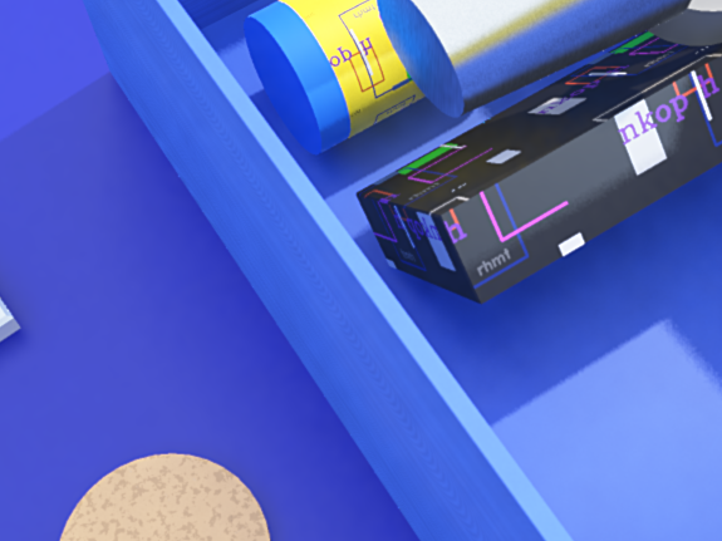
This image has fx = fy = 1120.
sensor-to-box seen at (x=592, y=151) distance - 0.414 m
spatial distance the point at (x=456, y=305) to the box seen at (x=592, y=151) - 0.102 m
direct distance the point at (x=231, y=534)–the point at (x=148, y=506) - 0.036 m
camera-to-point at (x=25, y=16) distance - 0.581 m
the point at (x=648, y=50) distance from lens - 0.483 m
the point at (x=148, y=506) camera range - 0.447 m
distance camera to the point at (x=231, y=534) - 0.440 m
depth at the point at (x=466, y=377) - 0.469 m
